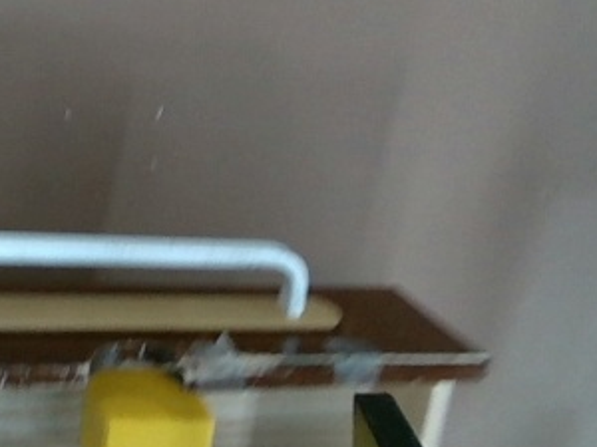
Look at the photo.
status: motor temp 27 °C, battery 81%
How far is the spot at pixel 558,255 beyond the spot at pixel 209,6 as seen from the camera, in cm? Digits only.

19.6

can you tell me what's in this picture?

it's a blurry view of a brown shelf-like surface against a greyish wall, with a bent white bar, a long tan piece and something bright yellow in front.

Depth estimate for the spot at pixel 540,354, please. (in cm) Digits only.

66.9

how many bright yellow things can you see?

just one

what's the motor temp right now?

the motor temp is 27 °C.

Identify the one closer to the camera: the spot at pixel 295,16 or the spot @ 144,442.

spot @ 144,442

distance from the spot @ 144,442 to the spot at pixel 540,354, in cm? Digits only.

42.9

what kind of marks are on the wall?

a few small white specks

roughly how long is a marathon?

about 42 km

